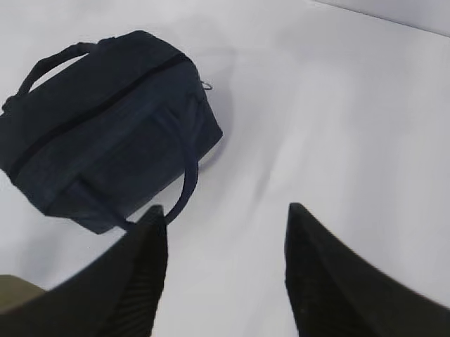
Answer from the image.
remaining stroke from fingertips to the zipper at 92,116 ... 238 millimetres.
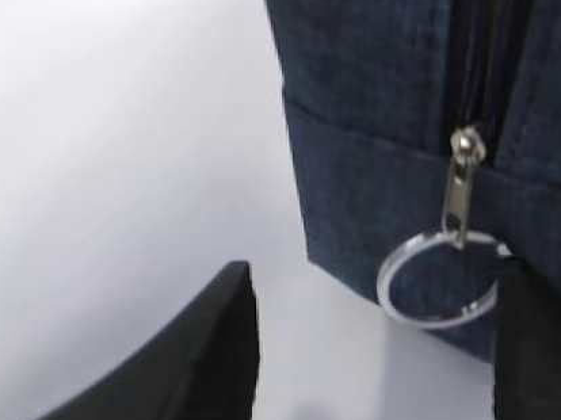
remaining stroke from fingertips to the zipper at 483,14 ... 7 millimetres.
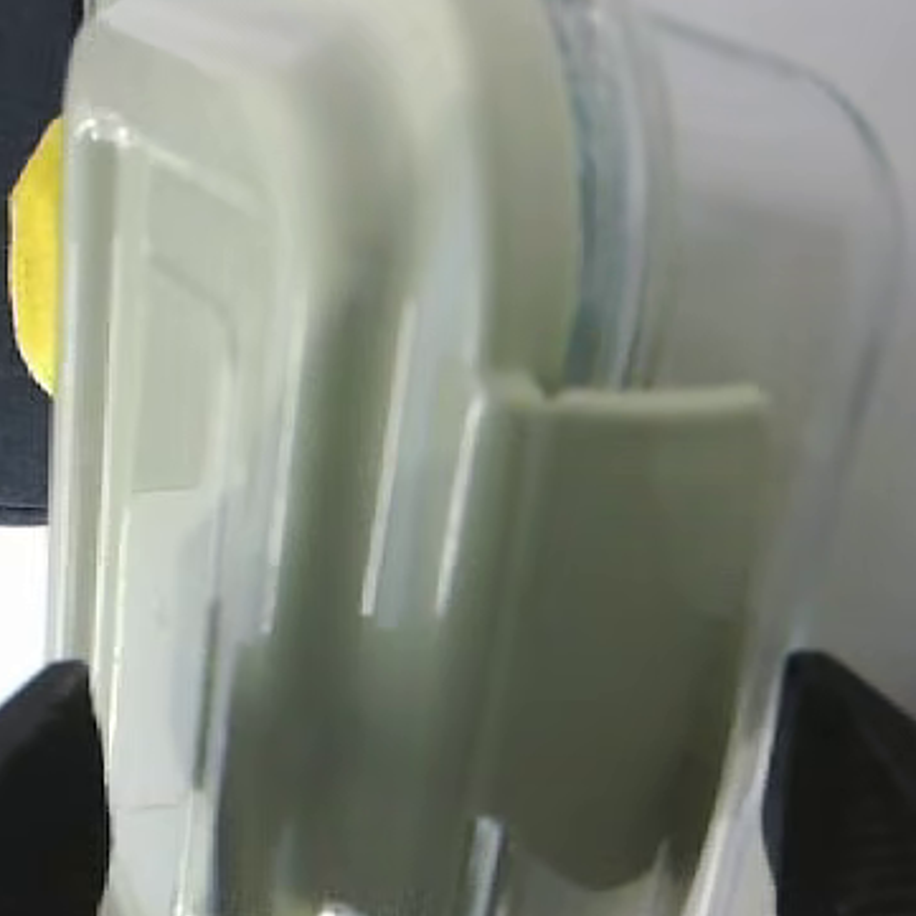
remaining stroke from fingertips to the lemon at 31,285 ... 154 millimetres.
